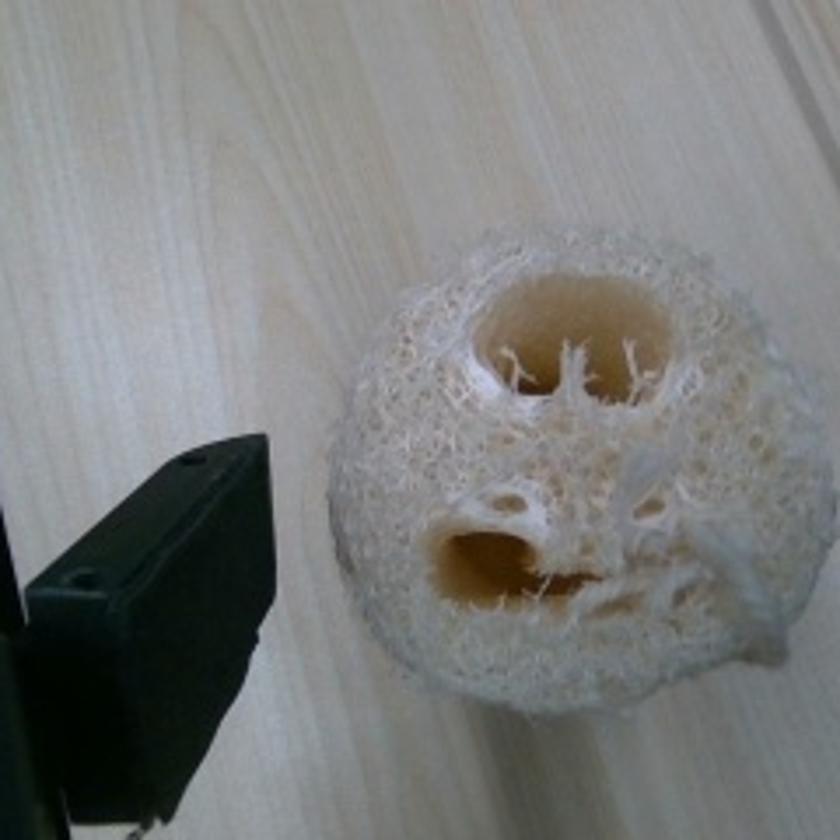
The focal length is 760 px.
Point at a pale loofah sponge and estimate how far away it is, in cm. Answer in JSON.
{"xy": [586, 498], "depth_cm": 8.9}
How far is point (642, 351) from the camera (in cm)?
9.6
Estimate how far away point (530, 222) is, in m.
0.181
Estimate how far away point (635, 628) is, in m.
0.084
